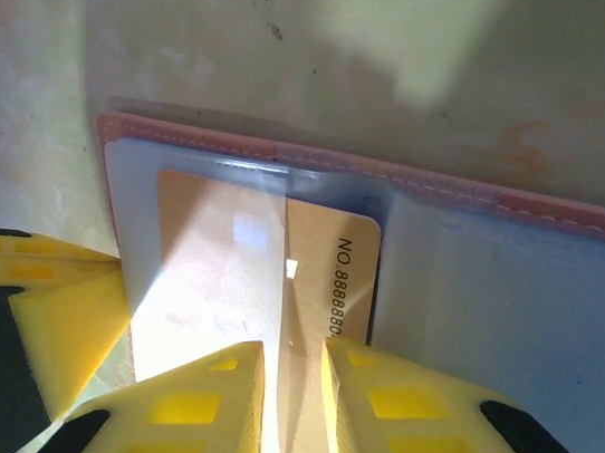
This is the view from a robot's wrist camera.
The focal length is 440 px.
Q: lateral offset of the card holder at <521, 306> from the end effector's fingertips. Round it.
That's 4 centimetres to the right.
